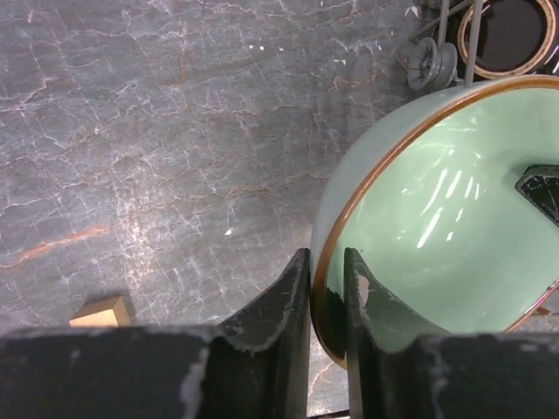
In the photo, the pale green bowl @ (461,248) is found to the right of the gripper.
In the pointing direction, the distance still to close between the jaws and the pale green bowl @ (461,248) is 1.6 cm.
